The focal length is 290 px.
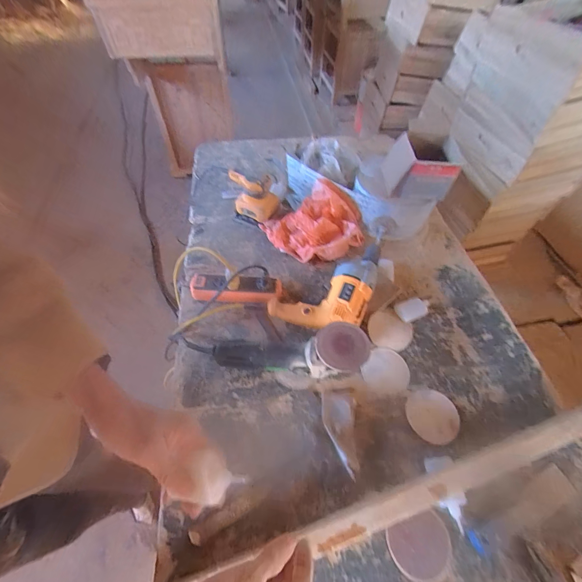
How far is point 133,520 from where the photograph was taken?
0.922m

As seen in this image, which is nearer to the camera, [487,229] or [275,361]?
[275,361]

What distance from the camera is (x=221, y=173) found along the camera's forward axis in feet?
3.098

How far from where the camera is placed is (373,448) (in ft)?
1.684

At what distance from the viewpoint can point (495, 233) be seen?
1320 mm

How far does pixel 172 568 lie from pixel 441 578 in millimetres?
384

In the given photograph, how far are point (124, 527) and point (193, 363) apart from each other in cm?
75.1

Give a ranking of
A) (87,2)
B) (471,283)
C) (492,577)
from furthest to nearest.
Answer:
1. (87,2)
2. (471,283)
3. (492,577)

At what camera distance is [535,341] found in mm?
1293

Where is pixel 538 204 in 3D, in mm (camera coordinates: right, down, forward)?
(1022, -356, 1207)

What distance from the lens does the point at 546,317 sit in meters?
1.348

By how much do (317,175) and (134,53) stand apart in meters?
0.916

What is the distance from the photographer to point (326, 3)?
201.8 centimetres

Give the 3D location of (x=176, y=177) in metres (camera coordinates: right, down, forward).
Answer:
(-0.776, -0.766, 1.976)

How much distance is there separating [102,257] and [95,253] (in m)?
0.045

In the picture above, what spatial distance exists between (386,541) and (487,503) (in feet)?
0.546

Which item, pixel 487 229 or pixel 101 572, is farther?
pixel 487 229

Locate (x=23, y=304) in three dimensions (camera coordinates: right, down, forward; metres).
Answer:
(-0.250, 0.013, 0.273)

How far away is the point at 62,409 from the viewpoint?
0.412 meters

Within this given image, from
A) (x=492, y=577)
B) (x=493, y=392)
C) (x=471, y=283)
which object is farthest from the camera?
(x=471, y=283)

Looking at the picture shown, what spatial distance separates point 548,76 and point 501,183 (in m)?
0.327

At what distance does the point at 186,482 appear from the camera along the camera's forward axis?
263mm

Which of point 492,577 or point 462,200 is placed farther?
point 462,200
